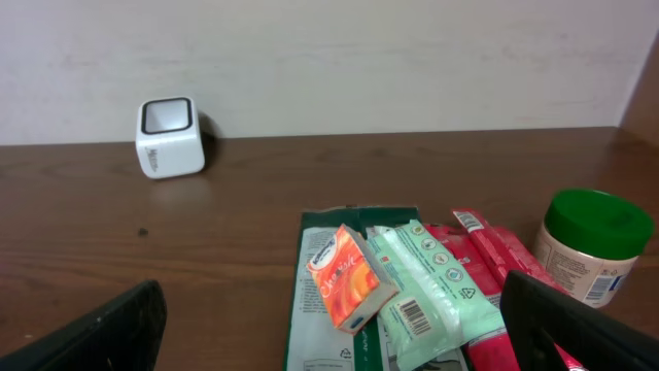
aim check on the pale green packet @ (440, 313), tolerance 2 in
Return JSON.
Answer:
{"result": false}
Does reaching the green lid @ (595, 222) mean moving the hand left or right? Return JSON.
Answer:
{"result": "right"}
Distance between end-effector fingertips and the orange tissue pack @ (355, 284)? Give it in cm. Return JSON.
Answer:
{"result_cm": 15.9}
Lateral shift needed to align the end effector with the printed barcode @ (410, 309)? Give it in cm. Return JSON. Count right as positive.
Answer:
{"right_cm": 6.1}
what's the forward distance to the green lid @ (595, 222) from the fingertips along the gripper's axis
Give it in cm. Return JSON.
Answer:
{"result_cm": 14.8}
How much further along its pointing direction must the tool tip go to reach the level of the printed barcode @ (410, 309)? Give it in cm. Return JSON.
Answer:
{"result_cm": 11.3}
